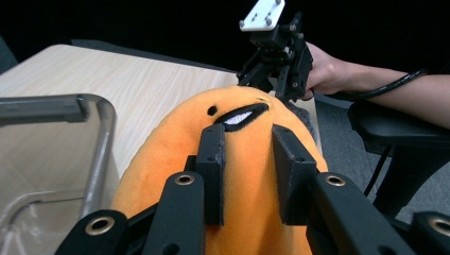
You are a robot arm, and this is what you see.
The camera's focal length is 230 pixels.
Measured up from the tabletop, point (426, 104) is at 3.2 inches.
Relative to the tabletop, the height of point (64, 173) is 0.7 inches.
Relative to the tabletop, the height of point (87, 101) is 5.0 inches.
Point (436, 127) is 1.9 inches above the tabletop.
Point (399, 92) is 3.4 inches above the tabletop.
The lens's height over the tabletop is 10.7 inches.
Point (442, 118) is 2.7 inches above the tabletop.
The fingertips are 7.4 inches off the tabletop.
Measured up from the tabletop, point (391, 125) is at 1.9 inches.
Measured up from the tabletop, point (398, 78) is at 4.0 inches.
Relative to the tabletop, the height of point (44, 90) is 0.0 inches.
